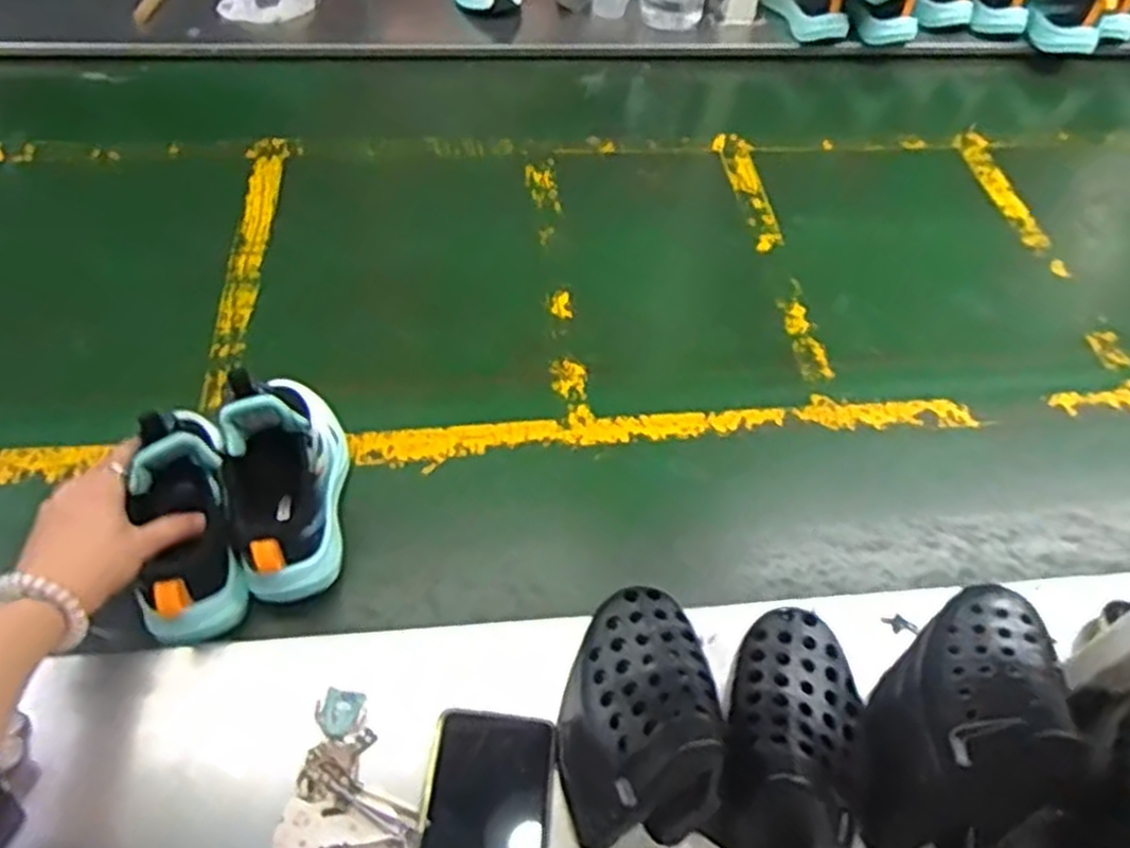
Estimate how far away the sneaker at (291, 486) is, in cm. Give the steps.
Edge pixels: (279, 378), (297, 601)
Physical span across the line of sight ≈ 16.4 cm
Apparent span = √((297 − 279)² + (601 − 378)²) = 224 px
Focal length ≈ 830 px
Distance from the camera = focal length × physical span ÷ apparent span = 830 × 16.4 ÷ 224 = 60.8 cm
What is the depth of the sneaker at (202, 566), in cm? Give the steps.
Edge pixels: (160, 412), (200, 643)
Physical span across the line of sight ≈ 15.6 cm
Apparent span = √((200 − 160)² + (643 − 412)²) = 234 px
Distance from the camera = focal length × physical span ÷ apparent span = 830 × 15.6 ÷ 234 = 55.3 cm
